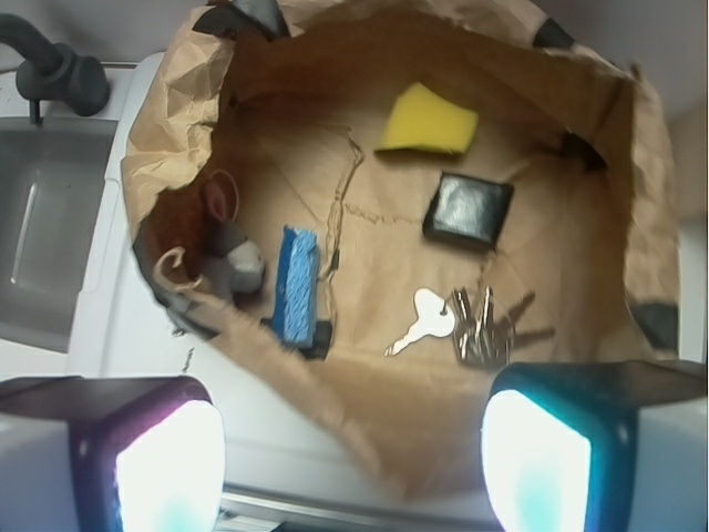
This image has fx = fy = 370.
Is the spot at (x=21, y=197) further away from the camera than the spot at (x=182, y=134)? Answer yes or no. -> yes
Which is closest to the camera between the spot at (x=277, y=92) and the spot at (x=264, y=49)? -> spot at (x=264, y=49)
What's the camera depth reading for the spot at (x=244, y=103) in mm? Digits only. -> 254
I want to know how far the spot at (x=485, y=351) is from the camera. Report lengths in mm. Digits only. -> 238
I'd like to know the distance between the spot at (x=485, y=351) and the spot at (x=277, y=92). Report lengths in mm. Digits only. -> 227
I'd like the distance from the camera to the spot at (x=17, y=366). Report lengths in mm. Digits only. -> 268
